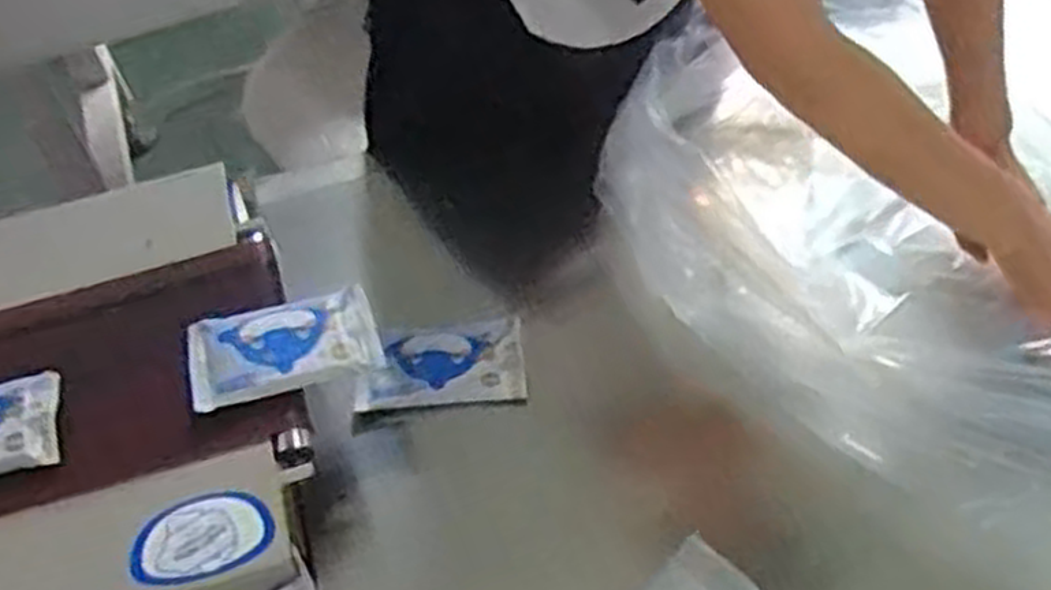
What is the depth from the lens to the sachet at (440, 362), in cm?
90.4
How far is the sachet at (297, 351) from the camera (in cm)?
81.7
